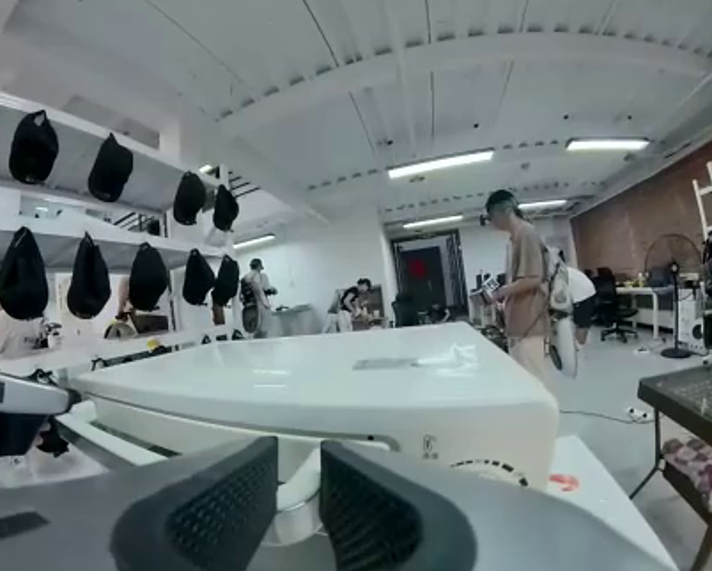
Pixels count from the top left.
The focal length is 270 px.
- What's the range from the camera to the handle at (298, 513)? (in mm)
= 85
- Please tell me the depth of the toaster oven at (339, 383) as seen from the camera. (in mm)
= 151
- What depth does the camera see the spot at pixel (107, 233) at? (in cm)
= 69.2
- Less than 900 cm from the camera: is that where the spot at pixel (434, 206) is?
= Yes.
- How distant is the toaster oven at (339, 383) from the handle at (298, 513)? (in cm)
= 7.5
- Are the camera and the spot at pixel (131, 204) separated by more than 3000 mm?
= No.
